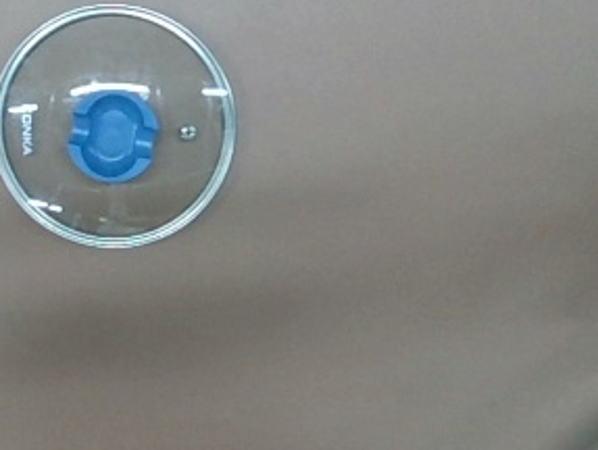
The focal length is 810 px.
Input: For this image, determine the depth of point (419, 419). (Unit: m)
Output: It's about 0.66 m away.
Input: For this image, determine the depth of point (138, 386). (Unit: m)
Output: It's about 0.61 m away.
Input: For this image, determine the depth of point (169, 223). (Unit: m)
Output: It's about 0.58 m away.
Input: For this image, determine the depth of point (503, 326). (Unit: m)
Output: It's about 0.65 m away.
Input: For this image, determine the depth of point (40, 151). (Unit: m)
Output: It's about 0.55 m away.
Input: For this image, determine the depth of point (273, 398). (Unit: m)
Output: It's about 0.63 m away.
